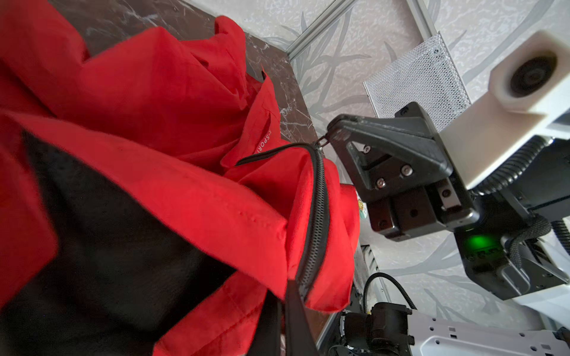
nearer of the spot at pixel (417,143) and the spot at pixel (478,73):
The spot at pixel (417,143).
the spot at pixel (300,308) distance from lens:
7 centimeters.
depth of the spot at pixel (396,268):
69 centimeters.
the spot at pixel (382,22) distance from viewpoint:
59 centimeters.
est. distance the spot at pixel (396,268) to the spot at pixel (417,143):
70 centimeters.
